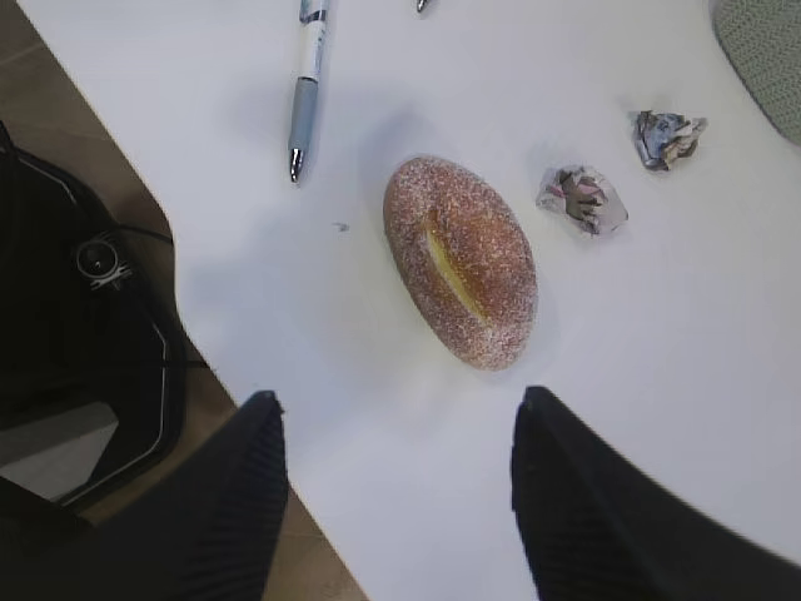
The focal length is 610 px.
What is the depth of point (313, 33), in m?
0.33
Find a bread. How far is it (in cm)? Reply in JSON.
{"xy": [459, 247], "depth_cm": 28.4}
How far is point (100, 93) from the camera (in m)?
0.31
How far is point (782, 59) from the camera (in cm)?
36.5
